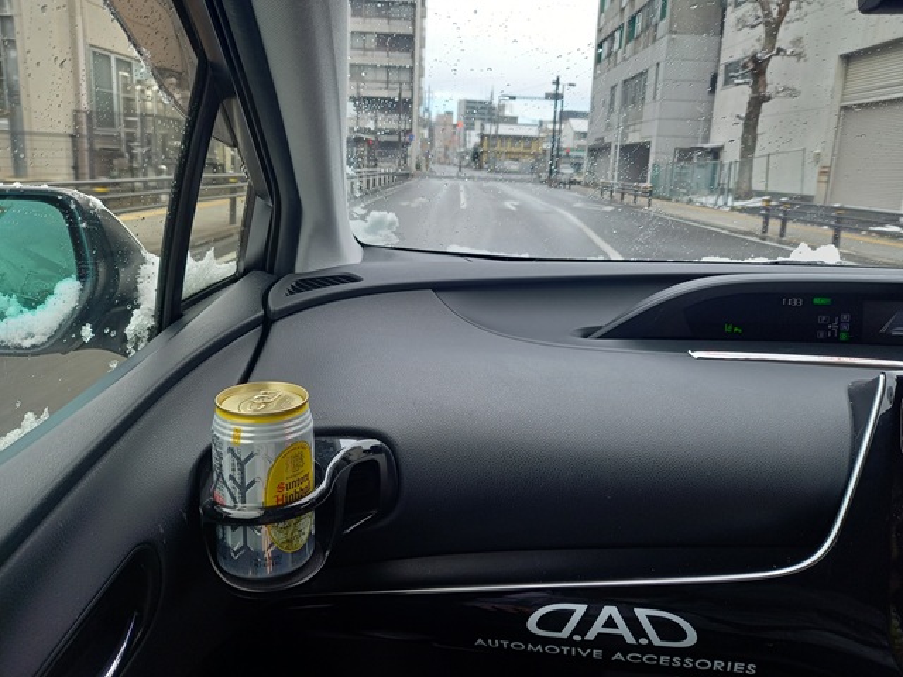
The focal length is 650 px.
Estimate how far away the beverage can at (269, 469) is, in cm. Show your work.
Endpoints: (262, 381), (262, 580)
True size ≈ 13.7 cm
Size in pixels = 580 − 381 = 199 px
Depth = focal length × true size ÷ size in pixels = 650 × 13.7 ÷ 199 = 44.7 cm
